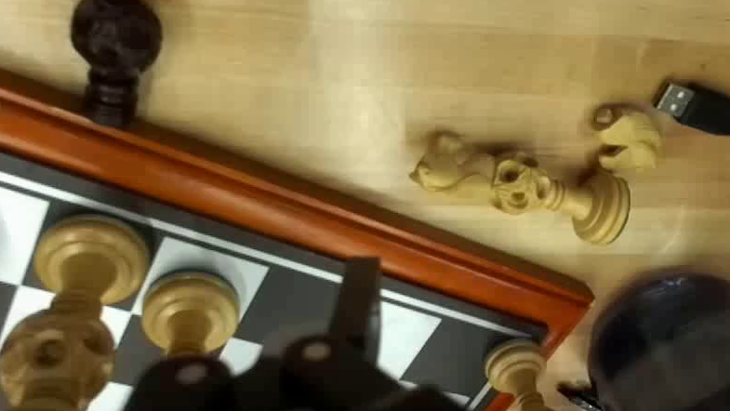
Q1. Range to the point at x=362, y=83?
Options: 15.1 cm | 42.1 cm | 25.2 cm | 70.2 cm
A1. 25.2 cm

Q2. Range to the point at x=710, y=122?
Options: 57.8 cm | 123.5 cm | 12.6 cm | 27.0 cm
A2. 27.0 cm

Q3. Range to the point at x=505, y=380?
Options: 30.2 cm | 5.4 cm | 17.0 cm | 9.5 cm
A3. 30.2 cm

Q4. Range to the point at x=186, y=311?
Options: 25.9 cm | 5.8 cm | 12.3 cm | 54.5 cm
A4. 25.9 cm

Q5. Range to the point at x=213, y=333?
Options: 42.0 cm | 16.5 cm | 26.3 cm | 10.3 cm
A5. 26.3 cm

Q6. Range to the point at x=40, y=283?
Options: 25.8 cm | 4.6 cm | 14.5 cm | 8.2 cm
A6. 25.8 cm

Q7. Report the point-to-point distance between the point at x=40, y=283 and the point at x=362, y=83.
Options: 13.5 cm | 6.9 cm | 3.6 cm | 26.2 cm
A7. 13.5 cm

